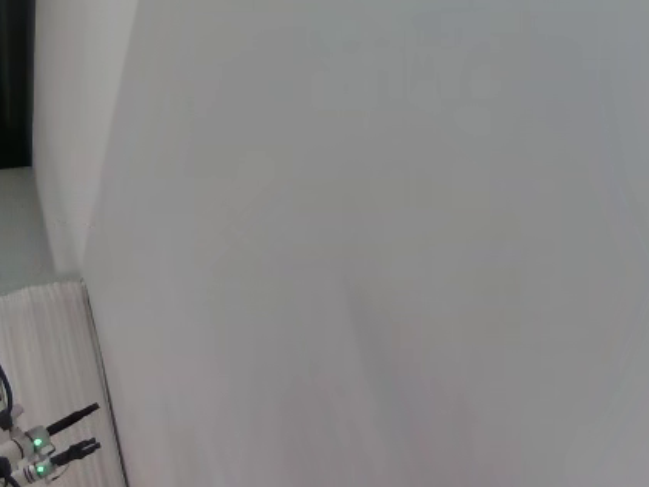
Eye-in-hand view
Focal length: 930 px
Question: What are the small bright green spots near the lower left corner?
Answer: Small green lights

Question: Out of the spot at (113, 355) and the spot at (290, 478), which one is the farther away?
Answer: Probably the spot at (113, 355).

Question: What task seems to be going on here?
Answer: It isn't clear, as the view is mostly a plain grey surface and no object is being handled.

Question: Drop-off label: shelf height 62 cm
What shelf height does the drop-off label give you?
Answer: 62 cm

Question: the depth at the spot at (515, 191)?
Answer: It's 84 cm away.

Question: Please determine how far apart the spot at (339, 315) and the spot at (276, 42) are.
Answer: 40 cm

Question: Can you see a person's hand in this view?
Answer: No, there's no hand in view.

